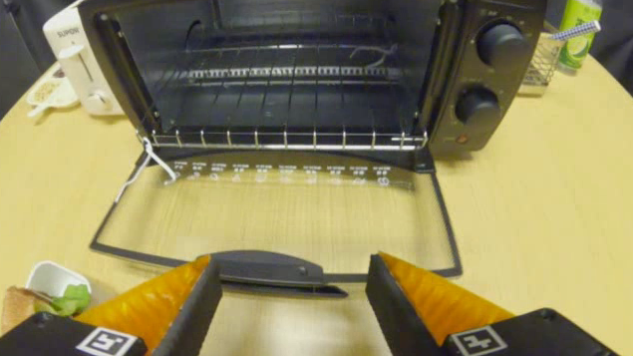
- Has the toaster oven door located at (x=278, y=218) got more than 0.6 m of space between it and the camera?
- No
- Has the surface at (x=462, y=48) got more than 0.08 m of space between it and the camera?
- Yes
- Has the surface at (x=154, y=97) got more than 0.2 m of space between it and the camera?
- Yes
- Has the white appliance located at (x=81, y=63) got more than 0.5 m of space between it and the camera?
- No
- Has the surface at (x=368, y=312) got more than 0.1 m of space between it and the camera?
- Yes
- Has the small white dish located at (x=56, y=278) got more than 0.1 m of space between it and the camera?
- Yes
